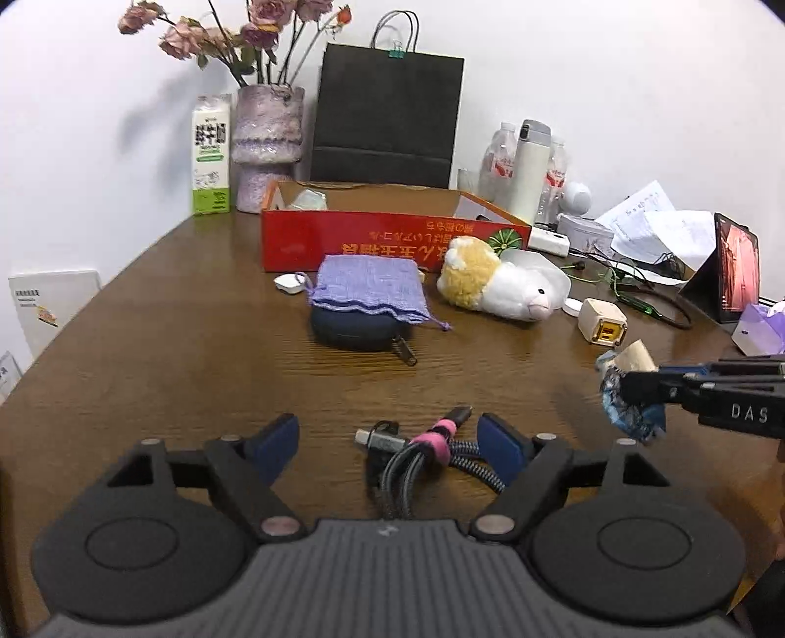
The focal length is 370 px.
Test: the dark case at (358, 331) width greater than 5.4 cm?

No

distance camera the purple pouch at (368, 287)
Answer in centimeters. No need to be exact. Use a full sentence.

The camera sees the purple pouch at (368, 287) at a depth of 30 cm.

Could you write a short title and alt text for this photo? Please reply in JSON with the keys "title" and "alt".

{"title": "Gripper Over a Cluttered Table", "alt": "A black robotic gripper over a wooden table holding a bundled cable, a purple pouch, a plush toy, a red box, a vase of flowers and bottles."}

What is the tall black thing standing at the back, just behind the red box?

A black paper shopping bag

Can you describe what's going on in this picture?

A black two-fingered gripper reaches over a brown wooden table cluttered with everyday things, including a bundled cable, a drawstring pouch, a plush toy and a red box. Along the back stand a vase of flowers, a black paper bag and some bottles against a white wall. Part of another black device, with crumpled packaging near its tip, comes in from the right.

